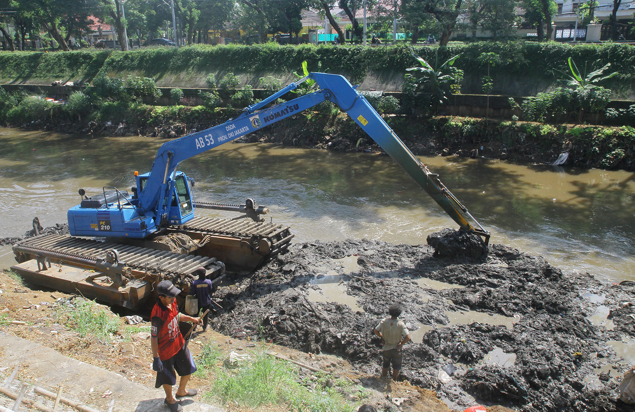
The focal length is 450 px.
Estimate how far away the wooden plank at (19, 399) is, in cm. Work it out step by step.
Edges: (26, 383), (14, 411)
Physical span ≈ 30.5 cm
Apparent span = √((26 − 14)² + (411 − 383)²) = 30 px
Depth = focal length × physical span / apparent span = 450 × 30.5 / 30 = 457.5 cm
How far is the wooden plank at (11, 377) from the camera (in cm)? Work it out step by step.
Edges: (19, 365), (4, 386)
Physical span ≈ 28.6 cm
Apparent span = √((19 − 4)² + (386 − 365)²) = 26 px
Depth = focal length × physical span / apparent span = 450 × 28.6 / 26 = 495.0 cm
